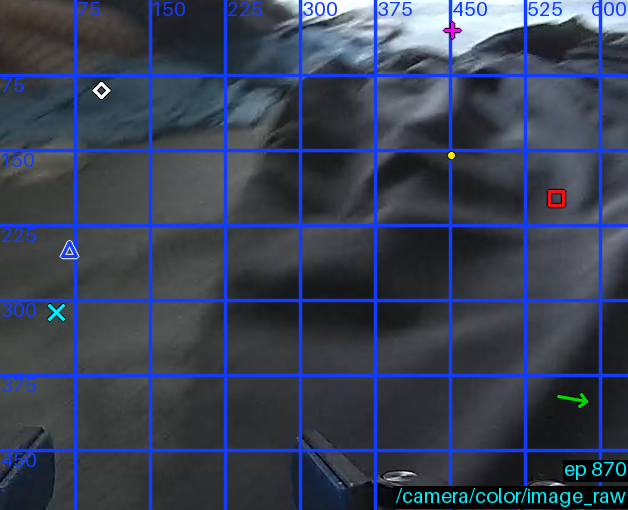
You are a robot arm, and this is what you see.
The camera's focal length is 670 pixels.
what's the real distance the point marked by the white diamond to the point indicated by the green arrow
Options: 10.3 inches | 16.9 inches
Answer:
16.9 inches
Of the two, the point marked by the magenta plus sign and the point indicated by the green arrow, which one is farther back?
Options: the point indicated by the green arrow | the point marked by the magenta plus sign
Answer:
the point marked by the magenta plus sign
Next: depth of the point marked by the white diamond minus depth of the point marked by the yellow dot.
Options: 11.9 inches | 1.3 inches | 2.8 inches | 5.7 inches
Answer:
5.7 inches
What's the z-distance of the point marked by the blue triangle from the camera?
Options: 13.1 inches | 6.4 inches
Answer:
13.1 inches
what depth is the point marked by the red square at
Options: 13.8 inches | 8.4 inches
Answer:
13.8 inches
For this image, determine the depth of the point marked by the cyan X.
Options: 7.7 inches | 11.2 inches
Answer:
11.2 inches
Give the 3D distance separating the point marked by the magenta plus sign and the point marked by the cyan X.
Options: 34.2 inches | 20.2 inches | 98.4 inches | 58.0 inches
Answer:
20.2 inches
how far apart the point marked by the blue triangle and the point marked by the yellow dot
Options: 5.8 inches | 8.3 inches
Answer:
8.3 inches
